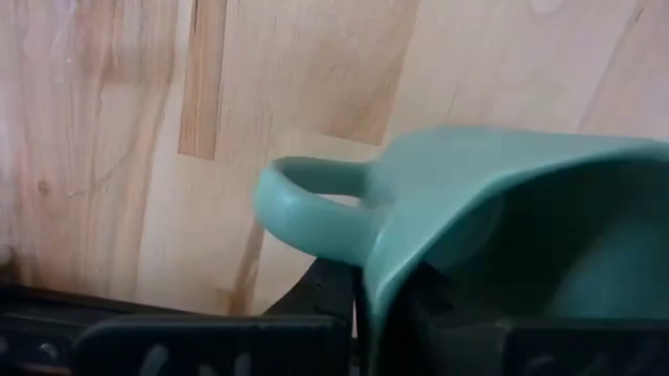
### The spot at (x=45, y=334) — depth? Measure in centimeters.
15.3 cm

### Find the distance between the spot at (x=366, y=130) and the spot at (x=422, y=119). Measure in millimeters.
26 mm

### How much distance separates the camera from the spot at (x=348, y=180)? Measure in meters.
0.138 m

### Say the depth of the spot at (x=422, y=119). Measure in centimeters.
15.1 cm

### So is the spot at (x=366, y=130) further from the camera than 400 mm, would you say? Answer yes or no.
No

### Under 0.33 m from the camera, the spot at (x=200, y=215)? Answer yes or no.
Yes

